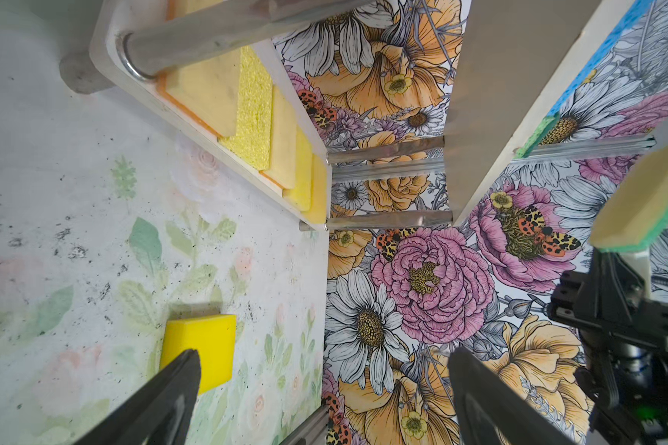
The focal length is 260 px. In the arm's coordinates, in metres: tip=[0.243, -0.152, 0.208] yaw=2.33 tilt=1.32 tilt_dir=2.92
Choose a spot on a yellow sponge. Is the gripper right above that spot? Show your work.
Yellow sponge: at (298, 195)
Where the gripper would land: (5, 319)
Error right in the image ≈ 0.269 m
Error up in the image ≈ 0.119 m
Image right, in the arm's axes = (cos(yaw), sin(yaw)) = (cos(2.33), sin(2.33)) = (-0.688, 0.725)
Image up, in the arm's axes = (-sin(yaw), cos(yaw)) = (-0.725, -0.688)
Move = error right × image right + error up × image up = 0.269 × (-0.688, 0.725) + 0.119 × (-0.725, -0.688) = (-0.271, 0.113) m
Goal = tip + move = (0.243, -0.152) + (-0.271, 0.113) = (-0.028, -0.039) m
Distance to move = √((-0.271)² + 0.113²) = 0.294 m
Lined up (within 0.02 m)? 0.294 ≥ 0.02, so no
